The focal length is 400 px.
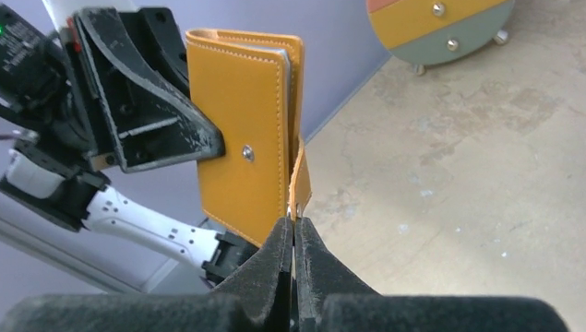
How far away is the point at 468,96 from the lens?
2.293 ft

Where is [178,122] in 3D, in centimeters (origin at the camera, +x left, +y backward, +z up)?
(6.3, -22.3, 2.4)

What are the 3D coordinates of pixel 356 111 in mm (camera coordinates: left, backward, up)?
(-135, -853, 115)

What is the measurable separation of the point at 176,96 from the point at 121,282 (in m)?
0.744

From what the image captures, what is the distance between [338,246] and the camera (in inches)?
26.04

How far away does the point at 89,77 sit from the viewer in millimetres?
246

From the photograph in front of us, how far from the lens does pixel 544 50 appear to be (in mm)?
666

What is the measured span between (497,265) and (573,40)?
0.409 m

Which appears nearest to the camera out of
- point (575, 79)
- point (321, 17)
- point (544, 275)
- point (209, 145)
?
point (209, 145)

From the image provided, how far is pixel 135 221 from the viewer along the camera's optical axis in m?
0.574

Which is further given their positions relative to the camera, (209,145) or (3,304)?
(3,304)

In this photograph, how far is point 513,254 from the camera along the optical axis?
1.621 feet

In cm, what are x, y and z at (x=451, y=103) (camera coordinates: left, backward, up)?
(-28.1, -71.0, 11.0)

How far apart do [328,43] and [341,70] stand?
74 mm

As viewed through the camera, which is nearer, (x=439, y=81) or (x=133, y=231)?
(x=133, y=231)

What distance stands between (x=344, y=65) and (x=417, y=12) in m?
0.258

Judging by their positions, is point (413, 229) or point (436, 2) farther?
point (436, 2)

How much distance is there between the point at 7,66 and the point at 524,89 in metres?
0.675

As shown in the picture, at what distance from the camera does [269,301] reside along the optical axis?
7.3 cm

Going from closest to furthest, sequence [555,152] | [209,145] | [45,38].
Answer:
[209,145], [45,38], [555,152]

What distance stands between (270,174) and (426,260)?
0.438 metres

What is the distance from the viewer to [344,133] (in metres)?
0.828

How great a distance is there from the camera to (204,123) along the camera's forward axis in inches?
8.21
